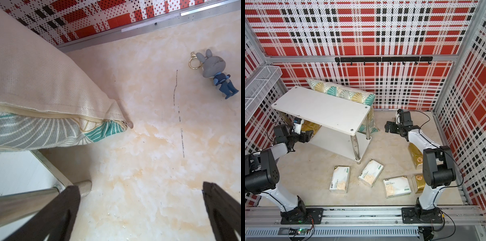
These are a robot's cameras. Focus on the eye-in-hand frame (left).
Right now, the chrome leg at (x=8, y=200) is 6 in from the gripper tips.
